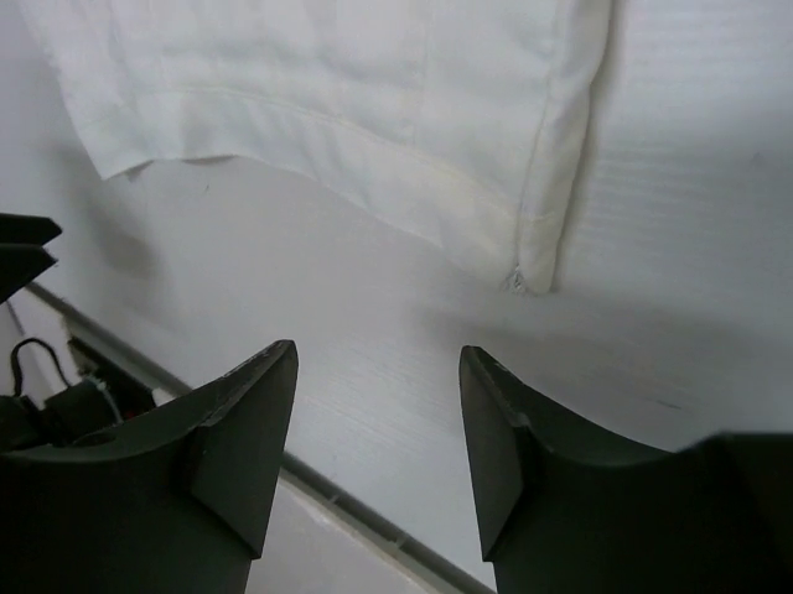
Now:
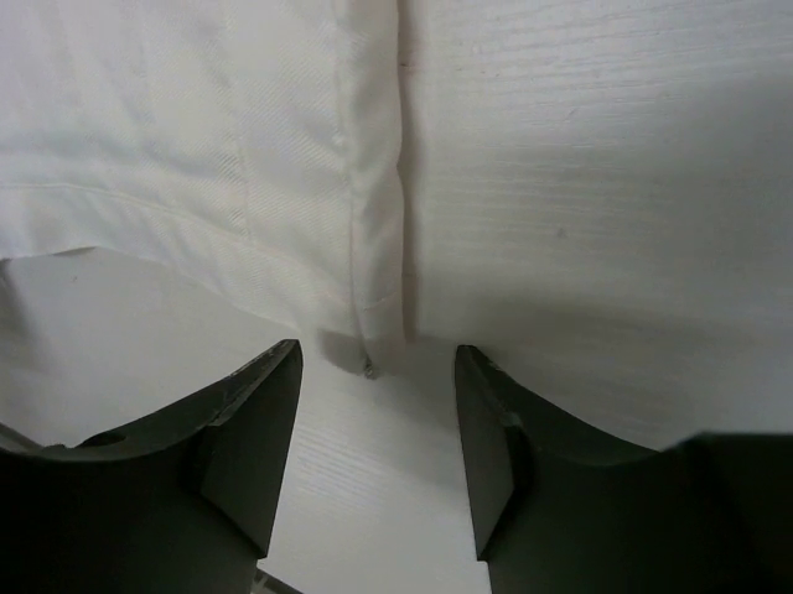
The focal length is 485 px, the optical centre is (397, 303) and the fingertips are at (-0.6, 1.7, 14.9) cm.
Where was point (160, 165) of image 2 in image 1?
[330, 71]
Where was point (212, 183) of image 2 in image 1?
[384, 91]
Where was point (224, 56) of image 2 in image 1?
out of view
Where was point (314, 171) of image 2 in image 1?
[507, 77]
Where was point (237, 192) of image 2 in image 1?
[411, 101]
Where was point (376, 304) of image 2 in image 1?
[543, 217]
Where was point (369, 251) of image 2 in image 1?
[550, 163]
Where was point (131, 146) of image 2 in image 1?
[304, 52]
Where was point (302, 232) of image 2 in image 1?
[478, 141]
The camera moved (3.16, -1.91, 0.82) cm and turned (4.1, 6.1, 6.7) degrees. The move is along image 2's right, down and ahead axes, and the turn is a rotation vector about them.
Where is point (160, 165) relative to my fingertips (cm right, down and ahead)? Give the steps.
Same point in image 1: (330, 71)
Lens distortion: small
Corrected for the turn = (330, 71) rotated by (-4.1, -6.1, -6.7) degrees = (255, 120)
Shift in x = 255 − 160 = 95 px
Pixels from centre = 255 − 397 = -142 px
Depth = (focal length × move right − pixels from centre × move ahead) ÷ shift = (485 × 3.16 − (-142) × 0.82) ÷ 95 = (1532.6 − (-116.44)) ÷ 95 = 1649.04 ÷ 95 = 17.4 cm
Right of the camera = (x − centre x) × depth ÷ focal length = (160 − 397) × 17.4 ÷ 485 = -8.5 cm
Down from the camera = (y − centre y) × depth ÷ focal length = (165 − 303) × 17.4 ÷ 485 = -5.0 cm
From the fingertips = (right, down, depth) − fingertips = (-8.5, -5.0, 17.4) − (-0.6, 1.7, 14.9) = (-7.9, -6.7, 2.5) cm
If I closed now, would that point be between the fingertips? no
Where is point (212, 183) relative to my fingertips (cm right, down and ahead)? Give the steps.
Same point in image 1: (384, 91)
Lens distortion: small
Corrected for the turn = (384, 91) rotated by (-4.1, -6.1, -6.7) degrees = (311, 135)
Shift in x = 311 − 212 = 99 px
Pixels from centre = 311 − 397 = -86 px
Depth = (focal length × move right − pixels from centre × move ahead) ÷ shift = (485 × 3.16 − (-86) × 0.82) ÷ 99 = (1532.6 − (-70.52)) ÷ 99 = 1603.12 ÷ 99 = 16.2 cm
Right of the camera = (x − centre x) × depth ÷ focal length = (212 − 397) × 16.2 ÷ 485 = -6.2 cm
Down from the camera = (y − centre y) × depth ÷ focal length = (183 − 303) × 16.2 ÷ 485 = -4.0 cm
From the fingertips = (right, down, depth) − fingertips = (-6.2, -4.0, 16.2) − (-0.6, 1.7, 14.9) = (-5.6, -5.7, 1.3) cm
If I closed now, would that point be between the fingertips? no
